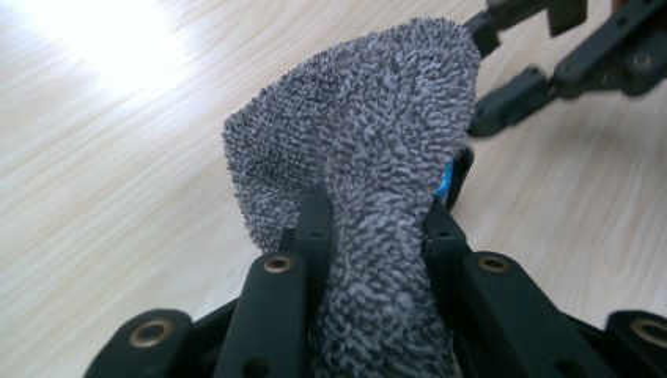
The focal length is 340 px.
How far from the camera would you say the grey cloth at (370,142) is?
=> 3.1 inches.
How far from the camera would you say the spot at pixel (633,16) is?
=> 5.0 inches.
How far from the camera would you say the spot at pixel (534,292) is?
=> 2.4 inches.
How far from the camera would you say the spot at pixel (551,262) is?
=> 7.5 inches.
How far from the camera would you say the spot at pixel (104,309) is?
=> 6.4 inches.
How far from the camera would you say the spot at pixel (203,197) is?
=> 7.7 inches.
